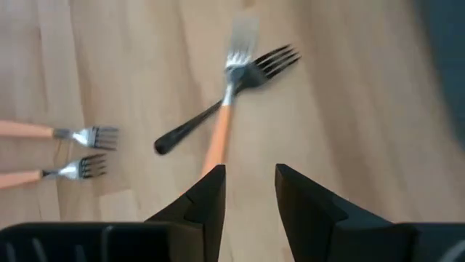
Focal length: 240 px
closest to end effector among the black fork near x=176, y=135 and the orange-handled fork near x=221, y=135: the orange-handled fork
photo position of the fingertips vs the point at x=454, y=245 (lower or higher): higher
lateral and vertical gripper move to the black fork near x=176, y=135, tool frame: 6.6 cm left and 3.3 cm down
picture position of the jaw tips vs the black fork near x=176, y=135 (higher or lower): lower
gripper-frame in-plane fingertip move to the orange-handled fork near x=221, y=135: 2.0 cm left and 2.9 cm down
